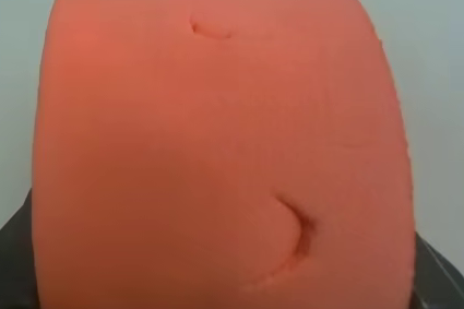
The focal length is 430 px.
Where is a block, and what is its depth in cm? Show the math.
Location: (225, 186)
Endpoints: (33, 188), (412, 188)
Size in pixels = 412 - 33 = 379 px
Actual size: about 5.3 cm
Depth = focal length * actual size / size in pixels = 430 * 5.3 / 379 = 6.0 cm
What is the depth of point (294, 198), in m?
0.057
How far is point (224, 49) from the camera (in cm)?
6.4
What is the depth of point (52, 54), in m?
0.065
